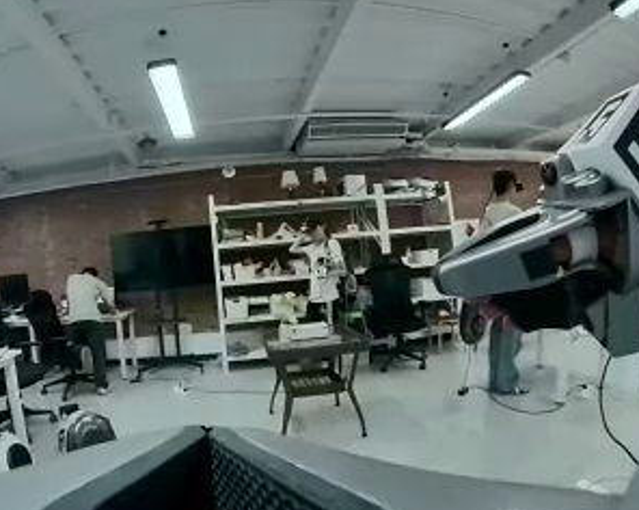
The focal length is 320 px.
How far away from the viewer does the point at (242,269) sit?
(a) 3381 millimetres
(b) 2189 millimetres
a
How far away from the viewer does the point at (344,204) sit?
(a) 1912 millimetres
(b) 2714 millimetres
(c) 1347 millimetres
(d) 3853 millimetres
d
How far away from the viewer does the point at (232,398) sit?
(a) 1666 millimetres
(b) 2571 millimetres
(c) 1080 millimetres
b
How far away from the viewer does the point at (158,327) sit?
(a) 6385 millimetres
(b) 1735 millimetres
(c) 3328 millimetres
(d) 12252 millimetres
c
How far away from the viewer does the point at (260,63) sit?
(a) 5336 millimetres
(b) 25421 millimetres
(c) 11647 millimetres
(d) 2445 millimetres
d
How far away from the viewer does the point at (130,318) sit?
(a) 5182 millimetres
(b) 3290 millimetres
b
